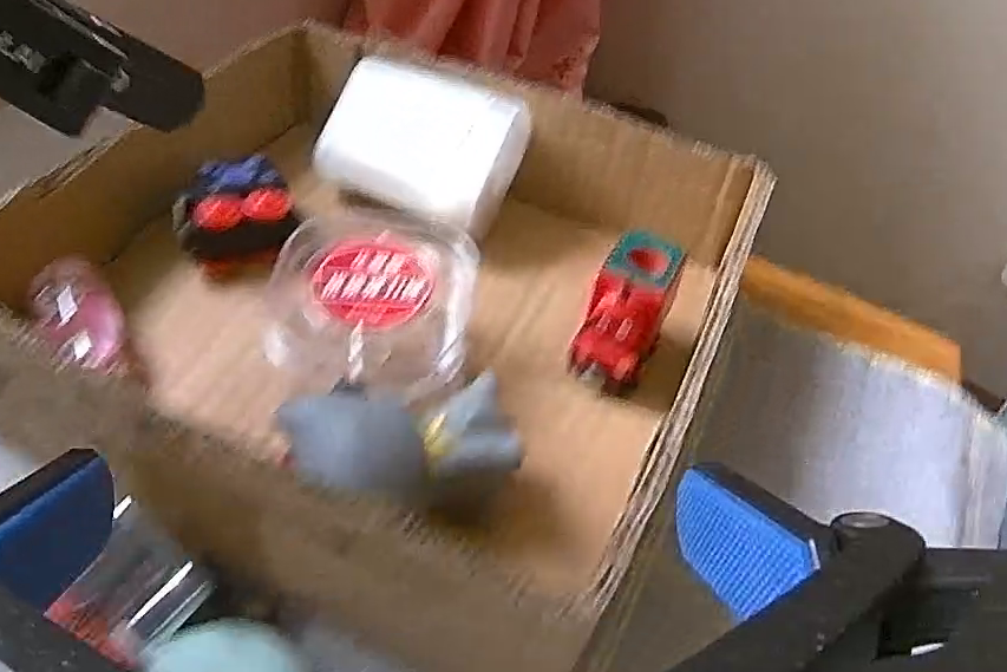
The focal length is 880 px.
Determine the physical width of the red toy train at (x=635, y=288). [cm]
3 centimeters.

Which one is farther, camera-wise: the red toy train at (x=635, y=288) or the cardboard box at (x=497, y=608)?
The red toy train.

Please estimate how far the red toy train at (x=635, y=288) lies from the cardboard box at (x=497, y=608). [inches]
6 inches.

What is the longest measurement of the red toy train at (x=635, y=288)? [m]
0.06 meters.

